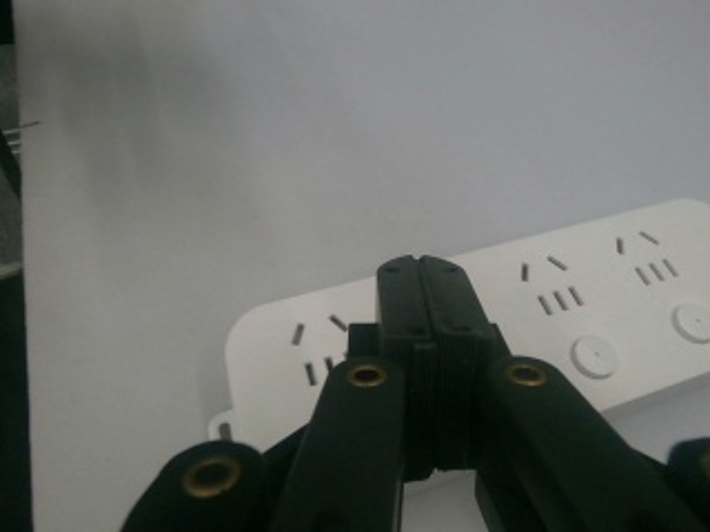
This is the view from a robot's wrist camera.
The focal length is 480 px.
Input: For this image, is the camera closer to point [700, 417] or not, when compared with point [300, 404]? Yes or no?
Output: No.
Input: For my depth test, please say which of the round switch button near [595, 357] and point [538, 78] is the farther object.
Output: I think point [538, 78].
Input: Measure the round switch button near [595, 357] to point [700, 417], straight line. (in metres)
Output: Somewhere around 0.07 metres.
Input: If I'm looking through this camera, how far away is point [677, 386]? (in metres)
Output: It's 0.16 metres away.
